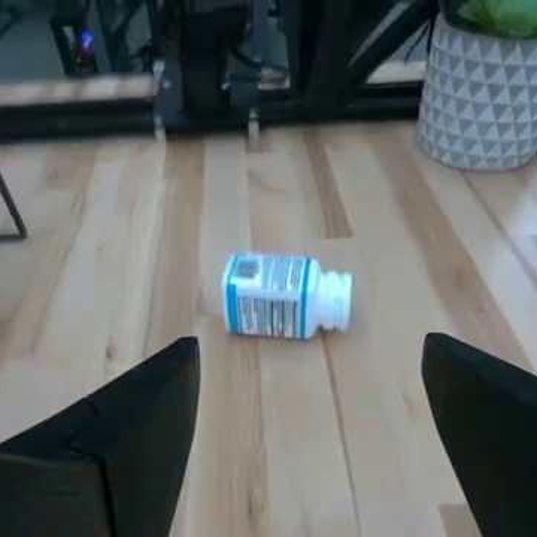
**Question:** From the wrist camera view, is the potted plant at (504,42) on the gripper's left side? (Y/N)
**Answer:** N

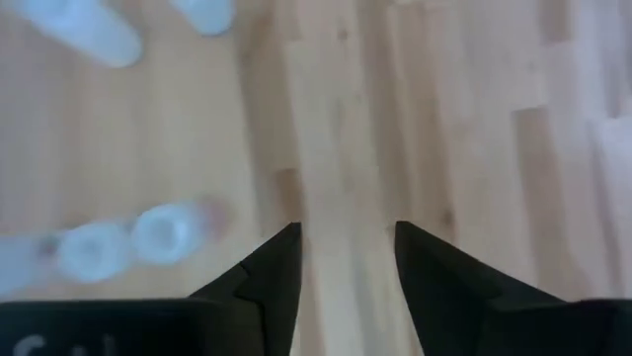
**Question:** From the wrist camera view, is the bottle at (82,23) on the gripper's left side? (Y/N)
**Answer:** Y

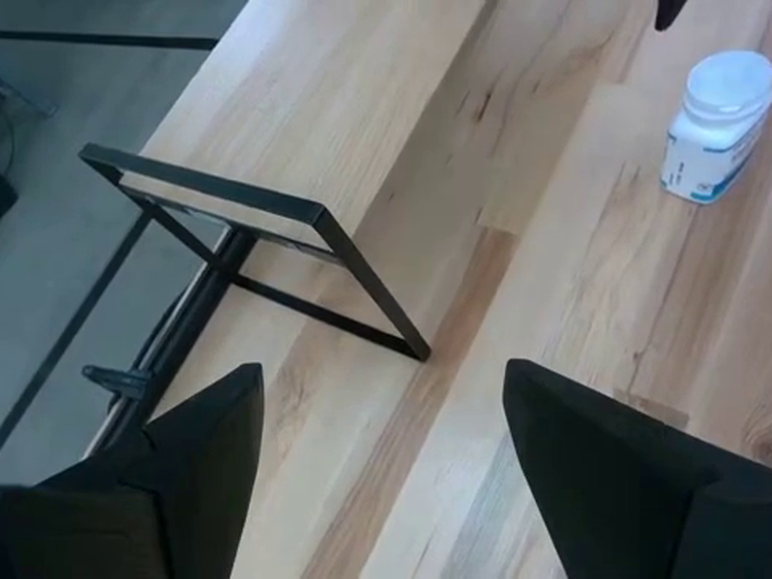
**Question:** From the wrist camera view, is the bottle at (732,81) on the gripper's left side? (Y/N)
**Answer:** N

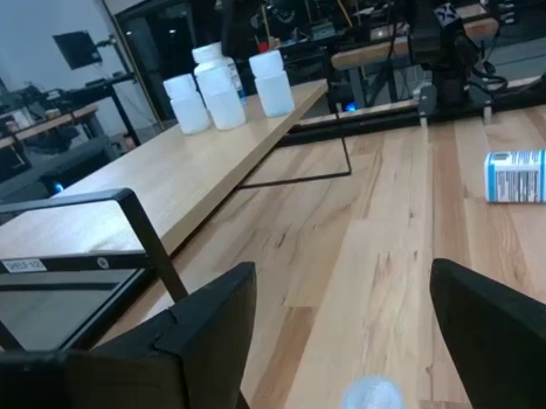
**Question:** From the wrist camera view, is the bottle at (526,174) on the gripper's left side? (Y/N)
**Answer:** N

